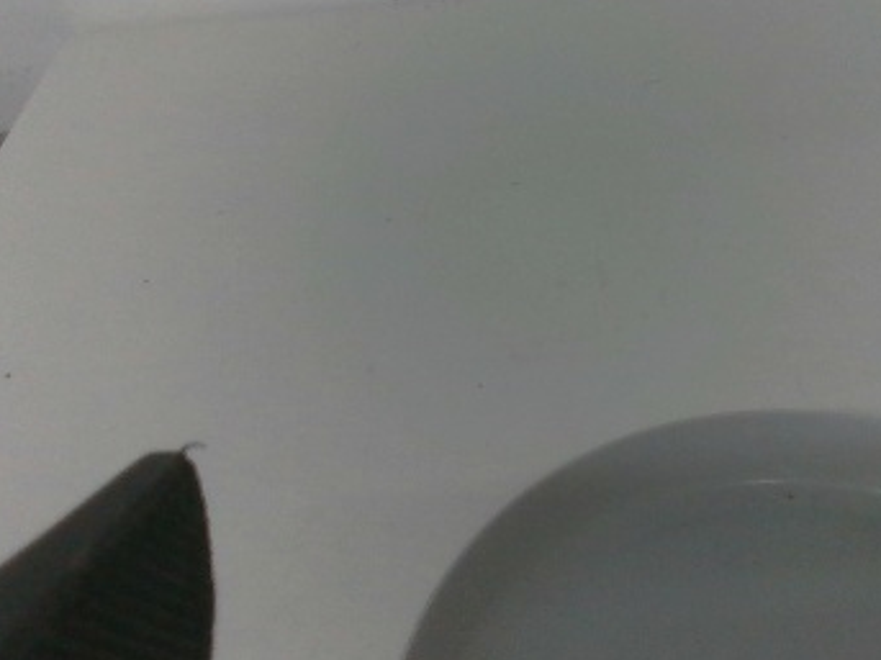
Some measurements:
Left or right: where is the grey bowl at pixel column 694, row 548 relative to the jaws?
It's right for the grey bowl at pixel column 694, row 548.
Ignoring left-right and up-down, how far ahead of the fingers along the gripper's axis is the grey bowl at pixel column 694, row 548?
The grey bowl at pixel column 694, row 548: 14.7 cm.
